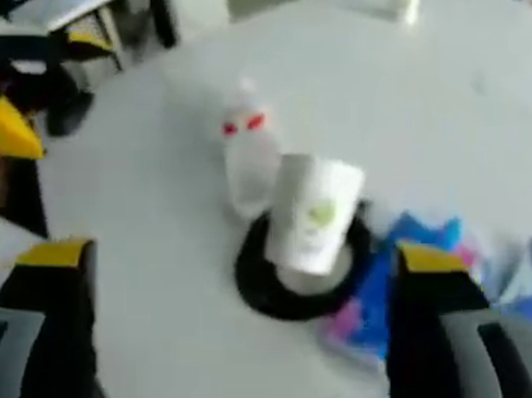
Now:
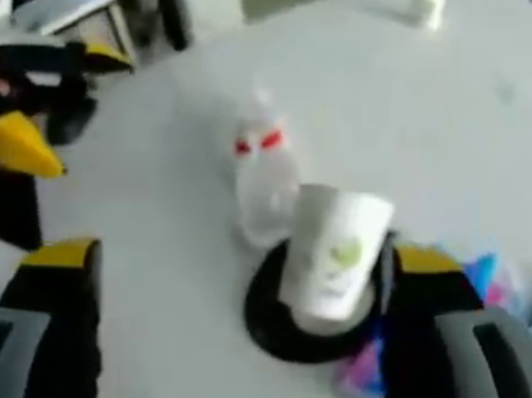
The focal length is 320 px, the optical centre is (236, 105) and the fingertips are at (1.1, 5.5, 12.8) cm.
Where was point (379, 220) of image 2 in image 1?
[352, 184]
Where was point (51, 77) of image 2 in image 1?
[36, 65]
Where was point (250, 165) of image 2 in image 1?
[237, 145]
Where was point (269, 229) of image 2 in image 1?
[255, 200]
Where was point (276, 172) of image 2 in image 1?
[261, 150]
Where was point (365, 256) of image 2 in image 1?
[340, 216]
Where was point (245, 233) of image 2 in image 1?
[235, 208]
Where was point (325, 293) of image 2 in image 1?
[304, 249]
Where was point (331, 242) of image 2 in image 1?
[308, 204]
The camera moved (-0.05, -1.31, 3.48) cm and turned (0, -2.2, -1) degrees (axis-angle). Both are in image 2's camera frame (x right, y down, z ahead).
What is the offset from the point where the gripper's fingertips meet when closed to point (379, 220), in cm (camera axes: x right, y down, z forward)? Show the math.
Same point in image 1: (352, 184)
Lens distortion: too large to triangulate
Estimated depth ≈ 17.4 cm
Right of the camera ≈ 8.8 cm
Down from the camera ≈ 7.1 cm
Offset = (right, down, depth) - fingertips = (8.8, 7.1, 17.4) - (1.1, 5.5, 12.8) = (7.7, 1.6, 4.6) cm
Between the fingers? no
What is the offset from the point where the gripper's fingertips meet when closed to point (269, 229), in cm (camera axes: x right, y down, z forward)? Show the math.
Same point in image 1: (255, 200)
Lens distortion: too large to triangulate
Estimated depth ≈ 25.2 cm
Right of the camera ≈ 2.8 cm
Down from the camera ≈ 10.3 cm
Offset = (right, down, depth) - fingertips = (2.8, 10.3, 25.2) - (1.1, 5.5, 12.8) = (1.7, 4.8, 12.4) cm
Between the fingers? no
